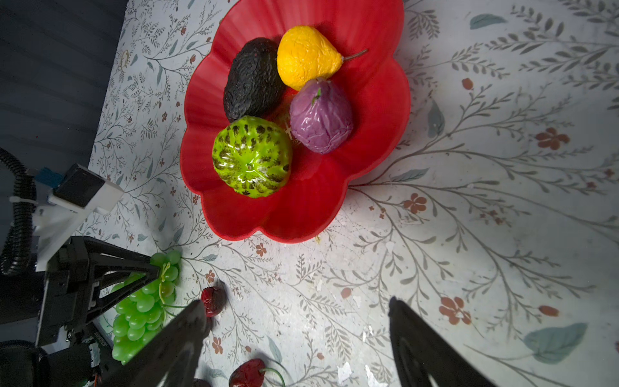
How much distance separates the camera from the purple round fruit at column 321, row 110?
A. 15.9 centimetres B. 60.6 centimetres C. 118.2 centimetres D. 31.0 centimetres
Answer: A
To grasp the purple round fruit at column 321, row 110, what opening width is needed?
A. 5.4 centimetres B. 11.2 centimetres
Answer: A
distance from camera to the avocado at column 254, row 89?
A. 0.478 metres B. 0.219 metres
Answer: B
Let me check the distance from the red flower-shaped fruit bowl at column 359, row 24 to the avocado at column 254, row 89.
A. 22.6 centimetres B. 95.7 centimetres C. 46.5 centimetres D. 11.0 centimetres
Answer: D
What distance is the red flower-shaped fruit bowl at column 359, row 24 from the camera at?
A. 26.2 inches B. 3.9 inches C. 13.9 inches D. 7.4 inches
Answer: D
